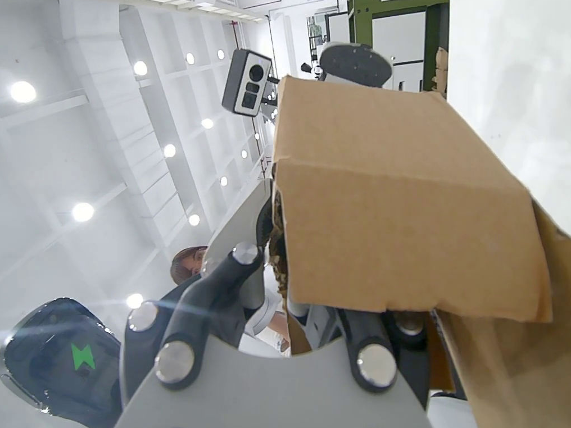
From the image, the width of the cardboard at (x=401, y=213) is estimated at 2.7 in.
